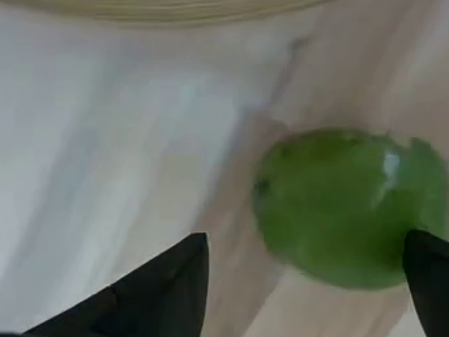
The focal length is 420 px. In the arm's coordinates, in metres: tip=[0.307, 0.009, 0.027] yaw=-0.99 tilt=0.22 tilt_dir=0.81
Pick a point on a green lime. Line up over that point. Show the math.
Green lime: pixel (351, 188)
Going straight down, the gripper lands at: (305, 242)
Offset right in the image: about 0.012 m
Offset up in the image: about 0.016 m
Image right, in the arm's axes = (cos(yaw), sin(yaw)) = (cos(-0.99), sin(-0.99)) = (0.549, -0.836)
Image up, in the arm's axes = (-sin(yaw), cos(yaw)) = (0.836, 0.549)
Move = offset right * image right + offset up * image up = 0.012 * (0.549, -0.836) + 0.016 * (0.836, 0.549) = (0.020, -0.001) m
Goal = tip + move = (0.307, 0.009) + (0.020, -0.001) = (0.327, 0.008) m
Distance to move = sqrt(0.020^2 + (-0.001)^2) = 0.02002 m
Lined up to begin with (within 0.02 m)? 0.02002 >= 0.02, so no
